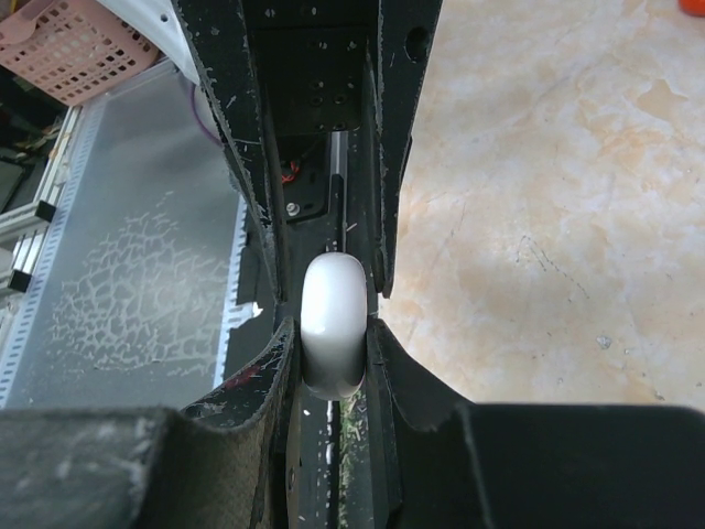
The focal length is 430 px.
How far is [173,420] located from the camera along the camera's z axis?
0.033 meters

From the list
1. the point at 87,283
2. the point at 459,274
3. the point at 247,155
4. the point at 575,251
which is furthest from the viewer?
the point at 87,283

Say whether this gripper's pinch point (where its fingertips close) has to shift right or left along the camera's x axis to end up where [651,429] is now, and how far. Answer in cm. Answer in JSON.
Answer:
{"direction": "right", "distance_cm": 2.7}

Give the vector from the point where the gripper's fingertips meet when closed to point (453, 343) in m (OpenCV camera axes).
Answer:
(0.082, 0.038, 0.184)

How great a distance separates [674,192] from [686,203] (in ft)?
0.037

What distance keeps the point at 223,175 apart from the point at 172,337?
205mm

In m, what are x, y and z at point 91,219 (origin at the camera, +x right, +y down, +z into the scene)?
(-0.384, -0.071, 0.631)

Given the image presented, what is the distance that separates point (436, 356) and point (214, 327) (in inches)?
9.12

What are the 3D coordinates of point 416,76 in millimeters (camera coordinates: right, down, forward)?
(19, -57, 127)

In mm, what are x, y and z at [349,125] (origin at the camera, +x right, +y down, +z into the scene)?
(-1, -58, 175)

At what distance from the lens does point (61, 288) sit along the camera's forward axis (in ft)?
1.955

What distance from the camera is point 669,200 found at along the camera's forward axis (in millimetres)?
305

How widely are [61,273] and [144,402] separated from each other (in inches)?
11.59

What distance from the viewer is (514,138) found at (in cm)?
38.0

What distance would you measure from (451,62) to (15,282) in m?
0.667

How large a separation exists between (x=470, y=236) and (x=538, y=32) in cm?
22.4

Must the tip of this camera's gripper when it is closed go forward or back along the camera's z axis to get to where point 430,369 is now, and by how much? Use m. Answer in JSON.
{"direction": "forward", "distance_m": 0.184}

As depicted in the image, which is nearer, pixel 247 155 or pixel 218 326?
pixel 247 155

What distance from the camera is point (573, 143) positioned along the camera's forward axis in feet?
1.160

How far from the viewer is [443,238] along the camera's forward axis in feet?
1.223

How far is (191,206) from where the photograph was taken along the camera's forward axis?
536 mm

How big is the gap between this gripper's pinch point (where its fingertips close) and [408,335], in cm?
21.2

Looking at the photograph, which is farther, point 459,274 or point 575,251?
point 459,274

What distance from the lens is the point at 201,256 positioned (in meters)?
0.492

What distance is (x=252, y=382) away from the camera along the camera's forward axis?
0.281ft

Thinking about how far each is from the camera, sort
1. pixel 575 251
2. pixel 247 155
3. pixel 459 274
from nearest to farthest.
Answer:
pixel 247 155 → pixel 575 251 → pixel 459 274

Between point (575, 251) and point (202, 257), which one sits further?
point (202, 257)
